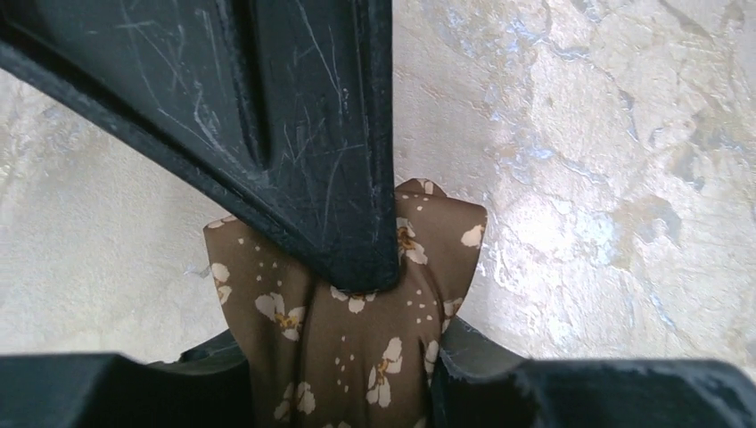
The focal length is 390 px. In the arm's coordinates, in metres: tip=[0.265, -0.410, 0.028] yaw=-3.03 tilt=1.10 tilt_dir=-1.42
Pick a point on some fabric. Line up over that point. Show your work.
Fabric: pixel (340, 349)
Where the gripper would land: (364, 279)
Offset right in the picture: about 0.003 m
Offset up in the picture: about -0.020 m
Picture right, in the arm's axes = (cos(yaw), sin(yaw)) = (cos(-3.03), sin(-3.03)) = (-0.994, -0.111)
Picture up, in the arm's axes = (-sin(yaw), cos(yaw)) = (0.111, -0.994)
Move = offset right * picture right + offset up * picture up = 0.003 * (-0.994, -0.111) + (-0.020) * (0.111, -0.994) = (-0.005, 0.020) m
Target = tip + move = (0.265, -0.410) + (-0.005, 0.020) = (0.260, -0.390) m
Length of the move = sqrt((-0.005)^2 + 0.020^2) = 0.021 m
Lined up before moving (within 0.02 m)? 0.021 >= 0.02, so no
